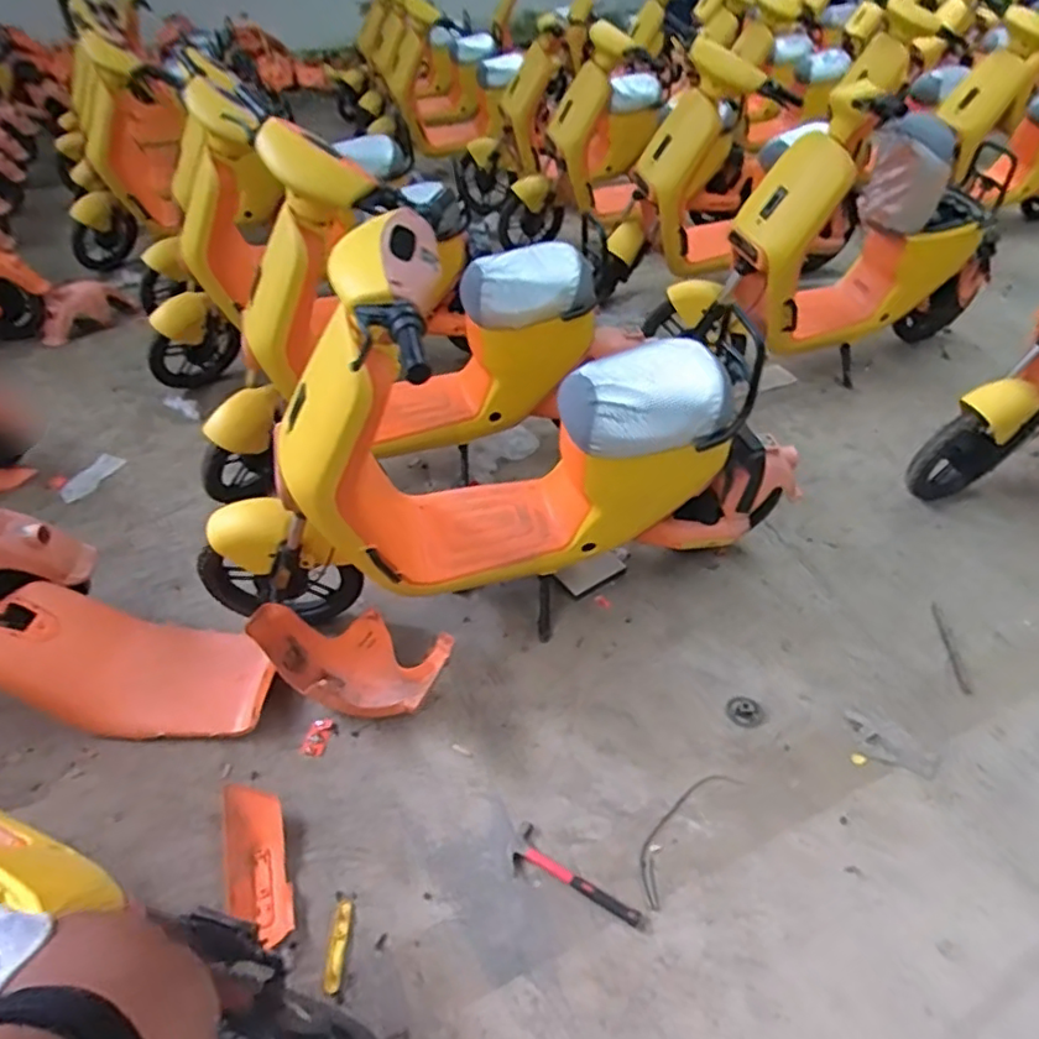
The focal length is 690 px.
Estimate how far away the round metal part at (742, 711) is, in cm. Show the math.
Opposite edges: (725, 712), (764, 712)
True size ≈ 9.0 cm
Apparent size = 764 - 725 = 39 px
Depth = focal length × true size / apparent size = 690 × 9.0 / 39 = 159.2 cm
